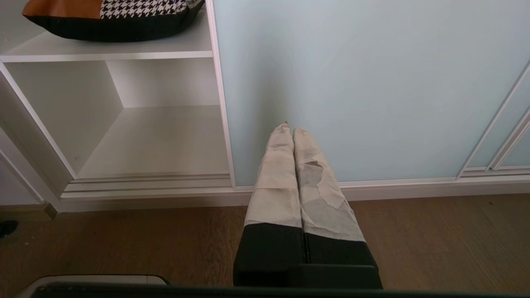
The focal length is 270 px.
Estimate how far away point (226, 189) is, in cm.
89.2
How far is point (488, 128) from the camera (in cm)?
76.5
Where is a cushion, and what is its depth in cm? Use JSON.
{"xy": [83, 20], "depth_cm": 66.2}
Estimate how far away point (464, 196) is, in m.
0.91
